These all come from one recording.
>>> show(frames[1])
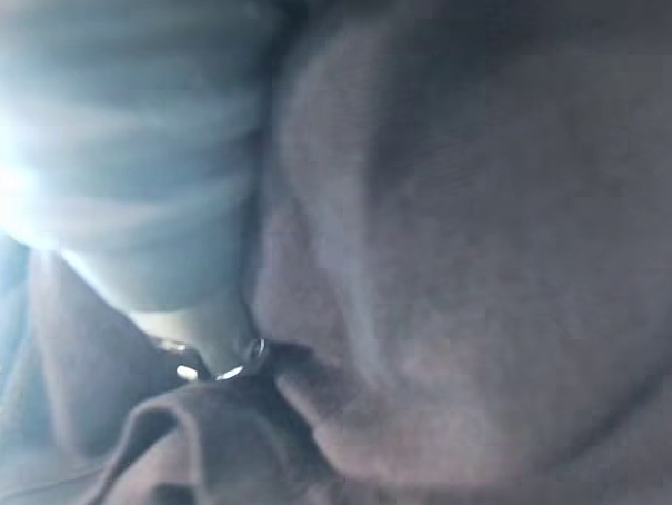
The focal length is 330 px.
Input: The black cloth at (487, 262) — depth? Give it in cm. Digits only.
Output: 9.4
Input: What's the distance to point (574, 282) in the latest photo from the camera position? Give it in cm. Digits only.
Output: 8.8
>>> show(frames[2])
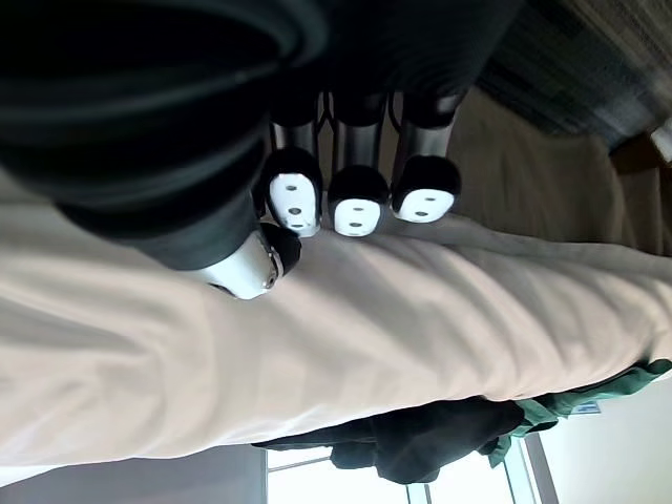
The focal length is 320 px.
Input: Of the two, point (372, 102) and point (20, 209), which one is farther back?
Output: point (20, 209)
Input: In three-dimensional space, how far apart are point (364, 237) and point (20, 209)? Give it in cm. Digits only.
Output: 15.7
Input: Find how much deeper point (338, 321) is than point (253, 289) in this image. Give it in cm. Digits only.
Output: 5.7
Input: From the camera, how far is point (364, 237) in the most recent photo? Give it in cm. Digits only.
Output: 19.1
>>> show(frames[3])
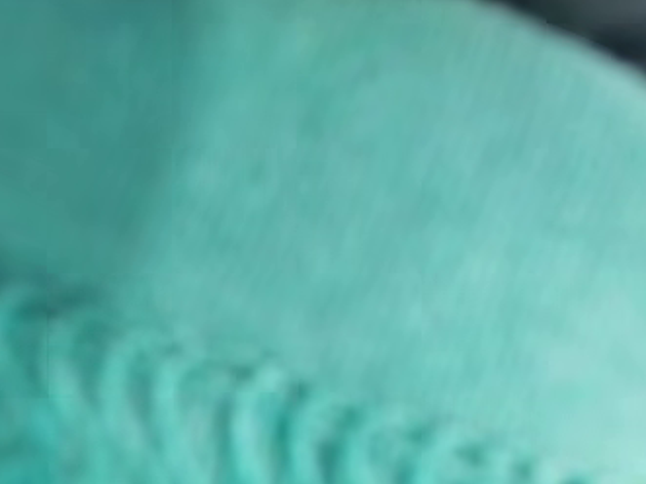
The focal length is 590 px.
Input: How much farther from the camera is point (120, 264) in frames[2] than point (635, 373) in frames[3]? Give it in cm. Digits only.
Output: 6.2
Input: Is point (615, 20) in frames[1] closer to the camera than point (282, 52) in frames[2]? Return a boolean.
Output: False
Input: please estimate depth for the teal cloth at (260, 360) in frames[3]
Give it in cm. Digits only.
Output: 5.9
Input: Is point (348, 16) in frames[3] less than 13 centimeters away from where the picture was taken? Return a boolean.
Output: True
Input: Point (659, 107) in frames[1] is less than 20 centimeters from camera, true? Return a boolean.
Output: True
